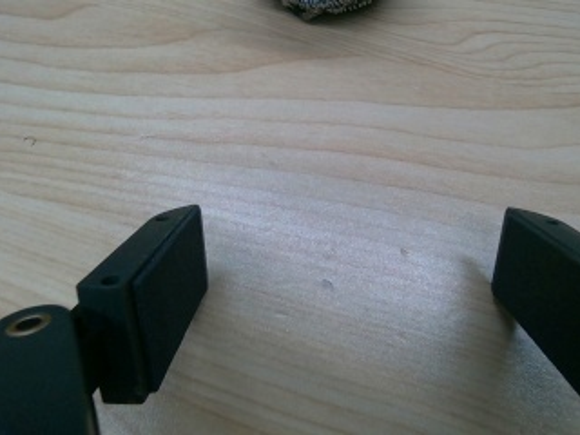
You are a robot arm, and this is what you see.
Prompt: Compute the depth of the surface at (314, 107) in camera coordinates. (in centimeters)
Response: It's about 13.1 cm away.

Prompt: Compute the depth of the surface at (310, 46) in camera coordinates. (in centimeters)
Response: It's about 14.5 cm away.

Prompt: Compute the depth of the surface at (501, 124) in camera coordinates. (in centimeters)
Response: It's about 12.4 cm away.

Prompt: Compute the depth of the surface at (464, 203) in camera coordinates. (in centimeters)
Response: It's about 11.1 cm away.

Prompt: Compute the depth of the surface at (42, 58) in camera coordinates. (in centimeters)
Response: It's about 14.9 cm away.

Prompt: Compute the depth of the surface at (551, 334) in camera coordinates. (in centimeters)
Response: It's about 6.9 cm away.

